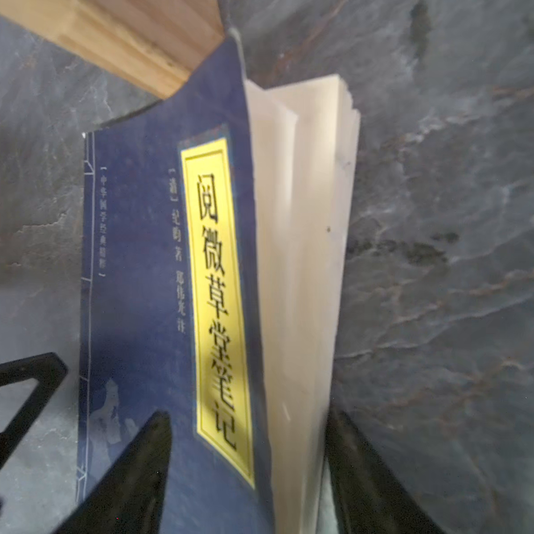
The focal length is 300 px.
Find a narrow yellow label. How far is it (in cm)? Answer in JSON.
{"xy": [223, 416], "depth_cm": 9.4}
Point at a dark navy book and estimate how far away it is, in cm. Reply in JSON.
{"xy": [170, 336], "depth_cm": 11.4}
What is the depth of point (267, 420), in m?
0.08
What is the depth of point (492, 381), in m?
0.08
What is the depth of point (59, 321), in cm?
18.4
